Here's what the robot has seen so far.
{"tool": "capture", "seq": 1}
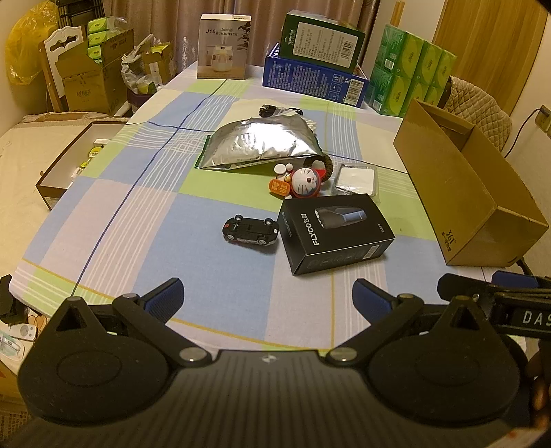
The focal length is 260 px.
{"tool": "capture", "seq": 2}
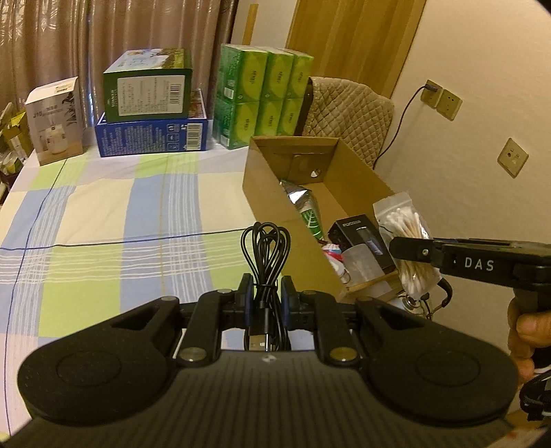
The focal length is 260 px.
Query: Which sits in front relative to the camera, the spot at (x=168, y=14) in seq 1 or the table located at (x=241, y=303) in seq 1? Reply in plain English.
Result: The table located at (x=241, y=303) in seq 1 is closest.
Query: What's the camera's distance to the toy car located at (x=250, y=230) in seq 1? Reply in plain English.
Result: I'd estimate 0.291 meters.
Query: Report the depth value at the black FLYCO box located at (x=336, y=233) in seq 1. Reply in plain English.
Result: Maybe 0.279 meters.
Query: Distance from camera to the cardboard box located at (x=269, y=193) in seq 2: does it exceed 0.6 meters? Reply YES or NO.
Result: NO
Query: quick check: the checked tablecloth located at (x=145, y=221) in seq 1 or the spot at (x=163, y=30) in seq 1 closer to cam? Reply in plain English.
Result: The checked tablecloth located at (x=145, y=221) in seq 1 sits closer.
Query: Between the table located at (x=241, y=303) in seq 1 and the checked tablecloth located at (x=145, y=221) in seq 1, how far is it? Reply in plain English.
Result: Looks like 0.163 meters.
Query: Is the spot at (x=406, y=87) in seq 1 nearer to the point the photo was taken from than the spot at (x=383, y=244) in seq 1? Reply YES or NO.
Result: NO
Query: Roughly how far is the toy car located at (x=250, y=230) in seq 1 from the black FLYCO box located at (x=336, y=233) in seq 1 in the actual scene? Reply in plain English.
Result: Around 0.096 meters, point to point.
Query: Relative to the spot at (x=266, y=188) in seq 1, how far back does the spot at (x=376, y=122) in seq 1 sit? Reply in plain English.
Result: By about 0.225 meters.
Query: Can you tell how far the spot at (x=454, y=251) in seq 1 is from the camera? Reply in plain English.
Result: It's about 0.305 meters away.
